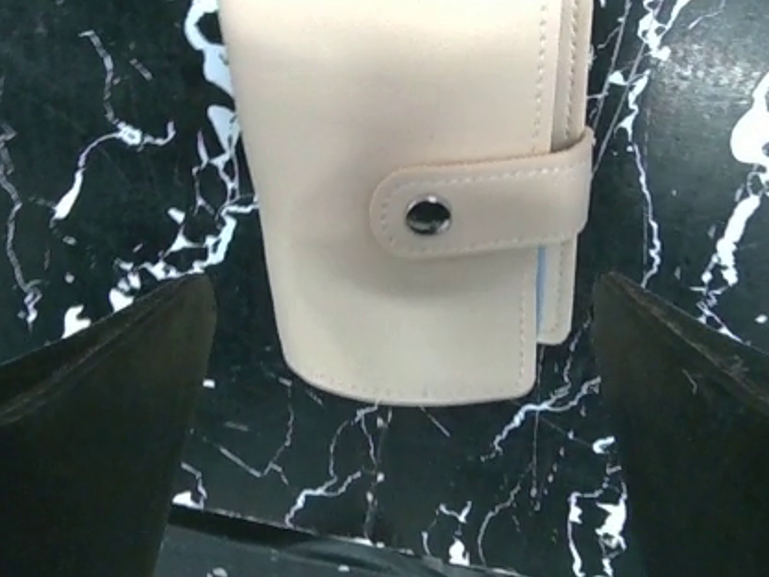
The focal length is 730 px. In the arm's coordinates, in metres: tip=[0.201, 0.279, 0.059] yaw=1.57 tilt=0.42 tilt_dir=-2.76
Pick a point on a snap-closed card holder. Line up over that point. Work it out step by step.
Snap-closed card holder: pixel (409, 74)
Spot straight below the gripper: (410, 262)
Offset right in the picture ≈ -0.002 m
Offset up in the picture ≈ 0.040 m
Picture right, in the arm's axes = (cos(yaw), sin(yaw)) = (cos(1.57), sin(1.57)) = (0.001, 1.000)
Picture up, in the arm's axes = (-sin(yaw), cos(yaw)) = (-1.000, 0.001)
Move = offset right × picture right + offset up × picture up = -0.002 × (0.001, 1.000) + 0.040 × (-1.000, 0.001) = (-0.040, -0.002) m
Goal = tip + move = (0.201, 0.279) + (-0.040, -0.002) = (0.161, 0.277) m
Distance to move = √((-0.040)² + (-0.002)²) = 0.040 m
Already lined up (within 0.02 m)? 0.040 ≥ 0.02, so no
